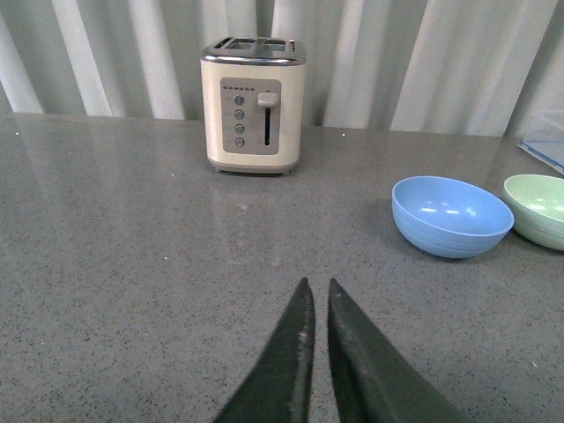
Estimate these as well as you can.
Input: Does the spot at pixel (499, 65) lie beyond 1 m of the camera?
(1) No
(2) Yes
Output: 1
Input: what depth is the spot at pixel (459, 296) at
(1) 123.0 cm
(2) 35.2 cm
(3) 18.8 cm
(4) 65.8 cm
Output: 2
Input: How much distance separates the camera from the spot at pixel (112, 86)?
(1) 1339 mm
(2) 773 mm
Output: 2
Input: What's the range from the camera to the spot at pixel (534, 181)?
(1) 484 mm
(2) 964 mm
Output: 1
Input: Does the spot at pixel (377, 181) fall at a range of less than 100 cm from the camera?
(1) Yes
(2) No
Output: 1
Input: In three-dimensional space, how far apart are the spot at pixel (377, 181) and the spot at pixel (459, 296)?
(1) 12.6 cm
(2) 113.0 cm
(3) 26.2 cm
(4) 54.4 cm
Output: 3
